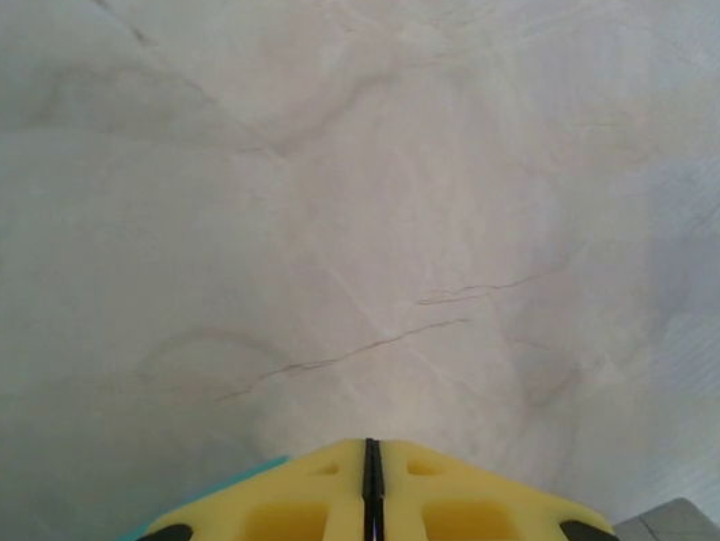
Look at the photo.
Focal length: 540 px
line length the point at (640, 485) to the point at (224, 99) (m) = 0.23
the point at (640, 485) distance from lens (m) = 0.23
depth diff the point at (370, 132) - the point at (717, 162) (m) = -0.17
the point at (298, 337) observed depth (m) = 0.11
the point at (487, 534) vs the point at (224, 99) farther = point at (224, 99)
